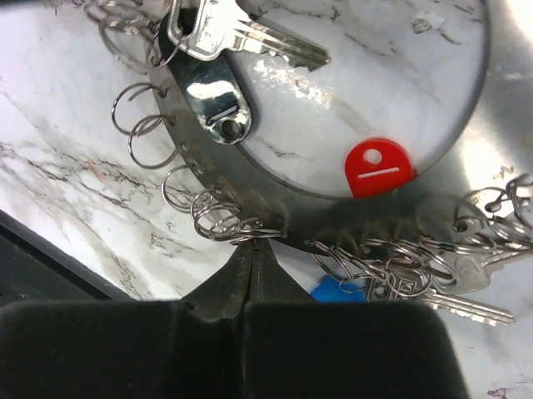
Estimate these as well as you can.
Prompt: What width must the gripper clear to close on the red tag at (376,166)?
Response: 2 centimeters

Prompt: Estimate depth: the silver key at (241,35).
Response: 11 centimeters

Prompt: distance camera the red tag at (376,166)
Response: 11 centimeters

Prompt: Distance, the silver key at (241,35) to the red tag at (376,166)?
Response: 6 centimeters

